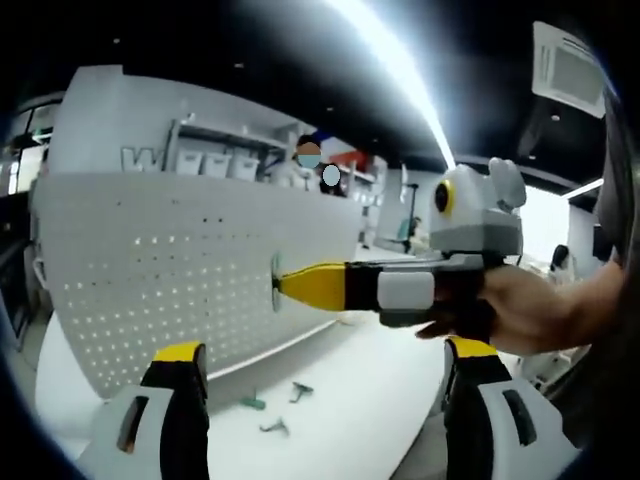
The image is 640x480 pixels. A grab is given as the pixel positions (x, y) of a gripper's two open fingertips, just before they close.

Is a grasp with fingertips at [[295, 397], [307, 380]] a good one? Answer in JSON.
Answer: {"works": true}

